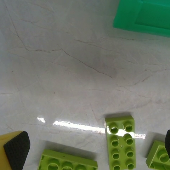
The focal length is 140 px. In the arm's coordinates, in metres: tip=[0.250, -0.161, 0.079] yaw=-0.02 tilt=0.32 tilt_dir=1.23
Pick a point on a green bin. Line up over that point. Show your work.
Green bin: at (162, 17)
Where the gripper would land: (90, 108)
Gap right in the image ≈ 0.052 m
Gap up in the image ≈ 0.084 m
Image right, in the arm's axes = (cos(yaw), sin(yaw)) = (cos(-0.02), sin(-0.02)) = (1.000, -0.020)
Image up, in the arm's axes = (-sin(yaw), cos(yaw)) = (0.020, 1.000)
Move = gap right × image right + gap up × image up = 0.052 × (1.000, -0.020) + 0.084 × (0.020, 1.000) = (0.054, 0.083) m
New position = tip + move = (0.250, -0.161) + (0.054, 0.083) = (0.304, -0.078) m
Distance to move = √(0.054² + 0.083²) = 0.099 m
Lined up before moving (within 0.02 m)? 0.099 ≥ 0.02, so no
